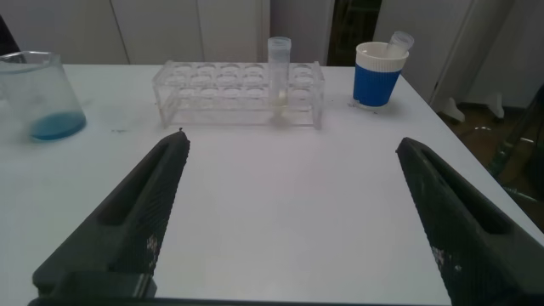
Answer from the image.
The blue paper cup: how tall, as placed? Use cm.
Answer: In this pose, the height of the blue paper cup is 8.9 cm.
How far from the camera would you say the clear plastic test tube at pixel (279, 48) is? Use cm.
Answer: Relative to the camera, the clear plastic test tube at pixel (279, 48) sits at a depth of 35.5 cm.
